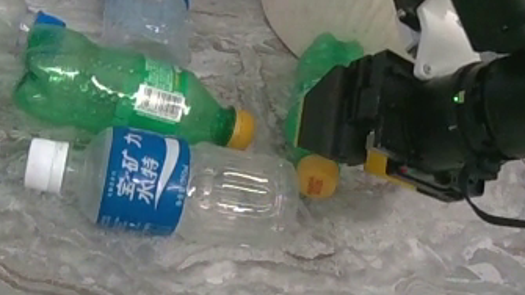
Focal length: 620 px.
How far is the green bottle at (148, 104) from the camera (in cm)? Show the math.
Actual size ≈ 15.6 cm
Edges: (26, 64), (250, 139)
Size in pixels = √((250 - 26)² + (139 - 64)²) = 236 px
Distance from the camera = focal length × actual size / size in pixels = 620 × 15.6 / 236 = 41.0 cm
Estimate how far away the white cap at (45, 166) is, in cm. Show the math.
Actual size ≈ 3.0 cm
Edges: (42, 191), (50, 140)
Size in pixels = √((50 - 42)² + (191 - 140)²) = 52 px
Distance from the camera = focal length × actual size / size in pixels = 620 × 3.0 / 52 = 35.8 cm
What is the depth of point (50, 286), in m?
0.352
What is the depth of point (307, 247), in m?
0.451
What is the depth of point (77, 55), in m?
0.383
